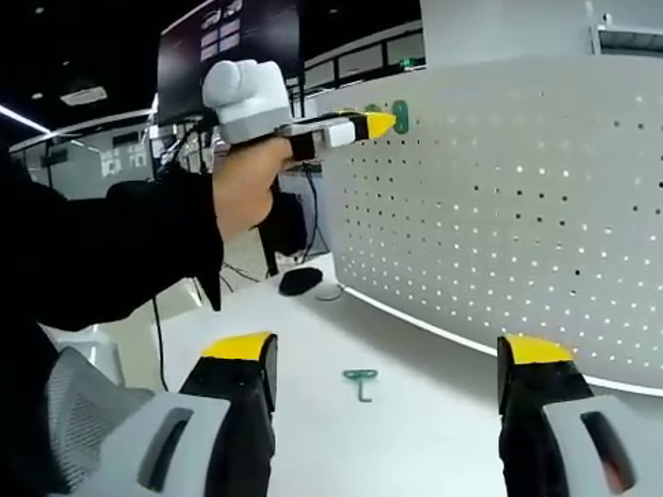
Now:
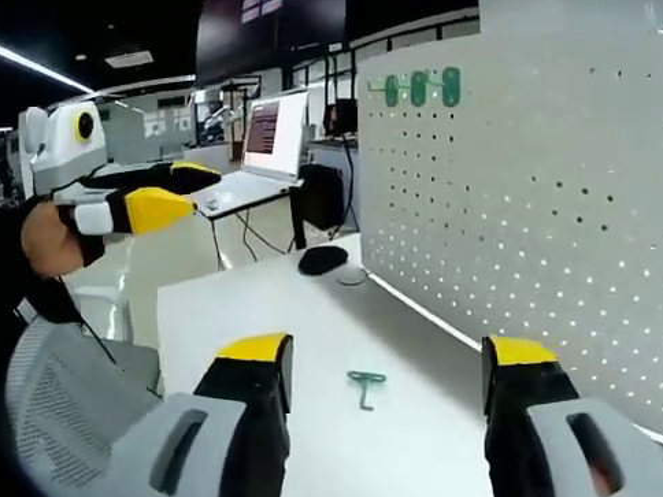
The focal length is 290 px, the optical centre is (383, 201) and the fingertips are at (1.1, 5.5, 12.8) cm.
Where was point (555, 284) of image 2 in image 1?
[525, 275]
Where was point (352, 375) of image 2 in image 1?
[346, 374]
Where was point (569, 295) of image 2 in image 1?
[539, 283]
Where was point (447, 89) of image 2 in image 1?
[397, 119]
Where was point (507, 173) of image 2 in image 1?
[463, 185]
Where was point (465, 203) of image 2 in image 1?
[423, 215]
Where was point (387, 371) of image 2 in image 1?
[376, 367]
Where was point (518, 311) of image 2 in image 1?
[498, 304]
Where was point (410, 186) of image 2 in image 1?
[373, 206]
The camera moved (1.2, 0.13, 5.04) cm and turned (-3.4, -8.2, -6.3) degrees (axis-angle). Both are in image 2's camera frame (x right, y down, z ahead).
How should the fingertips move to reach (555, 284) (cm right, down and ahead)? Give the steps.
In image 1: (525, 275)
Lens distortion: too large to triangulate
Depth by eye ≈ 23.6 cm
Right of the camera ≈ 16.6 cm
Down from the camera ≈ 7.9 cm
Offset = (right, down, depth) − fingertips = (16.6, 7.9, 23.6) − (1.1, 5.5, 12.8) = (15.5, 2.4, 10.8) cm
Would closing now pinch that exact spot? no
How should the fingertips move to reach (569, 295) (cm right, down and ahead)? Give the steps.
In image 1: (539, 283)
Lens distortion: too large to triangulate
Depth by eye ≈ 22.5 cm
Right of the camera ≈ 17.7 cm
Down from the camera ≈ 8.9 cm
Offset = (right, down, depth) − fingertips = (17.7, 8.9, 22.5) − (1.1, 5.5, 12.8) = (16.6, 3.4, 9.7) cm
Would closing now pinch that exact spot? no
